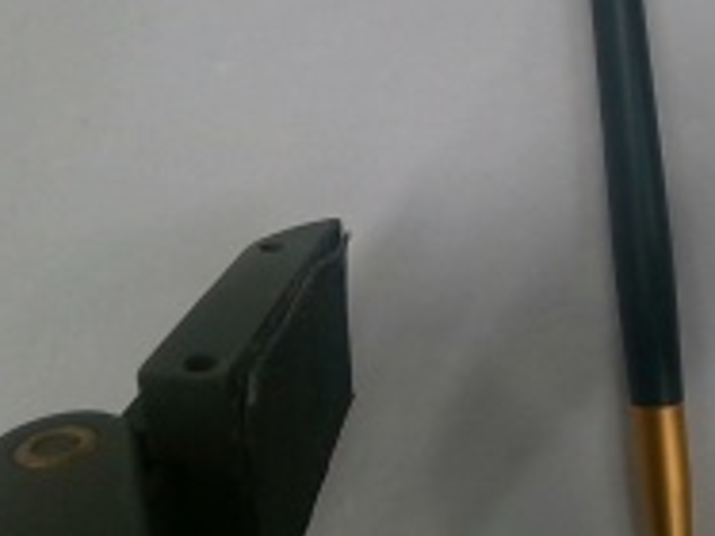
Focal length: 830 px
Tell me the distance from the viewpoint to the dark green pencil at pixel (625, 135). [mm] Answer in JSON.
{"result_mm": 110}
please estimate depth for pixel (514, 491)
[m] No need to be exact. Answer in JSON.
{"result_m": 0.12}
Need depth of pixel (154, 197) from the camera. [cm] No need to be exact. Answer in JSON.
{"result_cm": 12}
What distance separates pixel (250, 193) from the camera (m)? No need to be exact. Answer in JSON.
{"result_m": 0.12}
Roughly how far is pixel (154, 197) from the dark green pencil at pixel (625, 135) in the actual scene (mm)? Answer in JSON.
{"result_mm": 66}
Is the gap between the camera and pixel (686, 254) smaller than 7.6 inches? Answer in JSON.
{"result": true}
